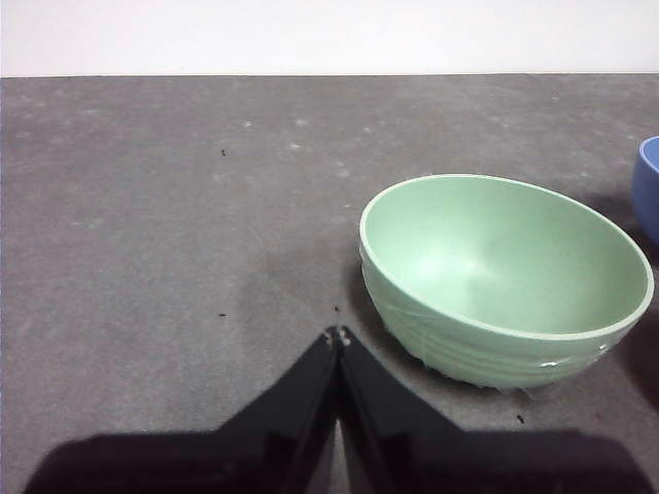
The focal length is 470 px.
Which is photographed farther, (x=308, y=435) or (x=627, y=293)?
(x=627, y=293)

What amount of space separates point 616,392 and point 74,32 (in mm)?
773

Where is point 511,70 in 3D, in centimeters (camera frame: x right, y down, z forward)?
(30.9, -31.6, 83.6)

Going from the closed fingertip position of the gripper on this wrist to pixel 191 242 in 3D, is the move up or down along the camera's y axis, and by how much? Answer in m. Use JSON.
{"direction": "up", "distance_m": 0.031}

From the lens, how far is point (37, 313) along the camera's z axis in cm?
29.4

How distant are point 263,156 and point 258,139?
4.7 centimetres

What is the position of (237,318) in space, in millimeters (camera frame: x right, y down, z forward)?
(-64, 45, 299)

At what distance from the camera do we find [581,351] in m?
0.200

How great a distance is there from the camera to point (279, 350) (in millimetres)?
280

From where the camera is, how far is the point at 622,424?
250mm

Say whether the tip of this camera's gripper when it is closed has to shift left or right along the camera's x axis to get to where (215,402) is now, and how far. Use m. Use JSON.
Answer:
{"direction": "left", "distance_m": 0.064}

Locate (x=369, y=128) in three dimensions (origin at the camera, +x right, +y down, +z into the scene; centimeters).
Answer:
(4.0, -15.1, 58.8)

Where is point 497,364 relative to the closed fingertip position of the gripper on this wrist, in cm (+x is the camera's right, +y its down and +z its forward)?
(7.2, 2.6, 7.9)

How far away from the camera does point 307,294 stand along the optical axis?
1.057ft

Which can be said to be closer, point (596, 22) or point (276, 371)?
point (276, 371)

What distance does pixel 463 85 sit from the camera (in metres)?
0.757

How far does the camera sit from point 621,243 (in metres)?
0.263

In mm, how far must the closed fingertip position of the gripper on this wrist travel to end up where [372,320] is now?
176

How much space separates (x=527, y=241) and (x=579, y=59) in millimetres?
705

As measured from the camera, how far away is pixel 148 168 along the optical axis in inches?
18.25

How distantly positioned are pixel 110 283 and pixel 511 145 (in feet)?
1.513

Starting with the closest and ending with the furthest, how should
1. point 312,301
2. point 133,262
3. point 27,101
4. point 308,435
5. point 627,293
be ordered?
point 308,435
point 627,293
point 312,301
point 133,262
point 27,101

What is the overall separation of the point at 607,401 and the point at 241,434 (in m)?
0.268

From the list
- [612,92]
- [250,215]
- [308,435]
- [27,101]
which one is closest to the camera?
[308,435]

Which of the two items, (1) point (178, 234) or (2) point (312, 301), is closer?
(2) point (312, 301)

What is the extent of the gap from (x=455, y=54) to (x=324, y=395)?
0.811m

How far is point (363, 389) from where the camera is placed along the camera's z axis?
93mm
